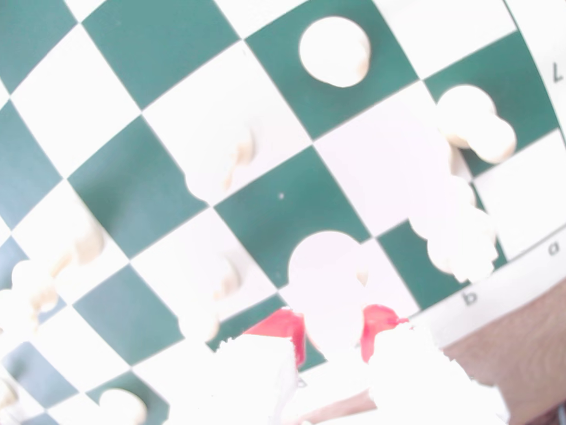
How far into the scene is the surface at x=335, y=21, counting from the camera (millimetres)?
124mm.
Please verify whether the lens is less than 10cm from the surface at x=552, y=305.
No.
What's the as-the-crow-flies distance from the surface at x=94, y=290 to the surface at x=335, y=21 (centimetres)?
12.5cm.
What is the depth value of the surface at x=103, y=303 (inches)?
6.6in.
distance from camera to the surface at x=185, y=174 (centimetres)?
14.7cm.
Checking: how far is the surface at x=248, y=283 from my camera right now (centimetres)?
16.3cm.
